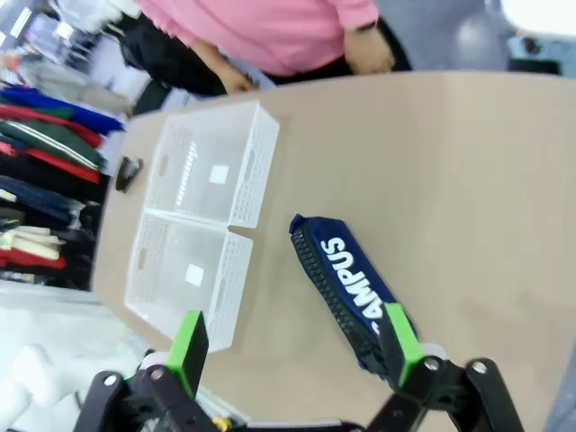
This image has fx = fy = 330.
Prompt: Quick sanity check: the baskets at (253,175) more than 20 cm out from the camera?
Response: yes

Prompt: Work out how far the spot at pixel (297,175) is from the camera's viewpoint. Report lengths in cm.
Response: Approximately 53.1 cm.

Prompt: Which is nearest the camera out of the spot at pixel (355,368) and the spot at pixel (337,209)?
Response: the spot at pixel (355,368)

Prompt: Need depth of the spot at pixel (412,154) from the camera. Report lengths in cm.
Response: It's 42.0 cm away.

